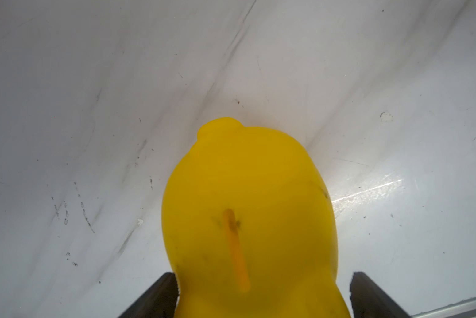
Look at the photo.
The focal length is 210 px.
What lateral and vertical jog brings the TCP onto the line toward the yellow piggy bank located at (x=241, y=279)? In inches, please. left by 0.4 inches, up by 0.5 inches
